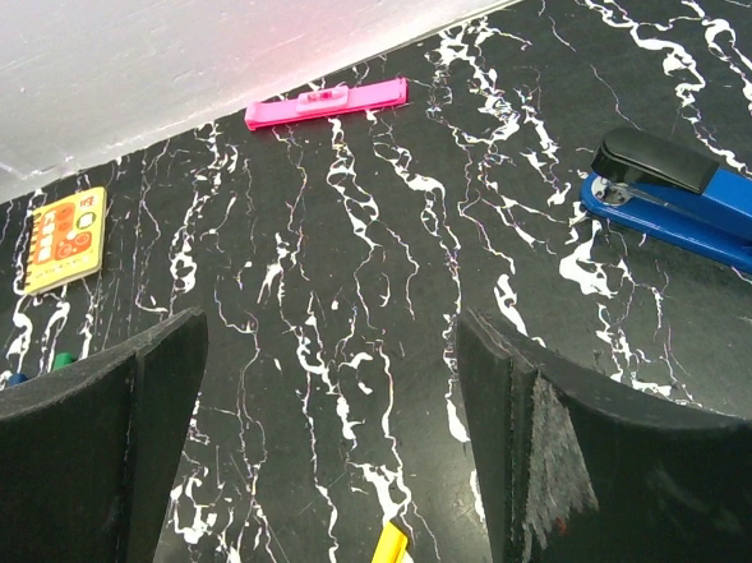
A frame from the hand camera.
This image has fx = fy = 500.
Against the blue stapler at column 651, row 185, is the yellow cap at column 392, row 543 down or up in the picture?
down
Given the yellow cap at column 392, row 543, is the blue stapler at column 651, row 185 left or right of it in the image?
right
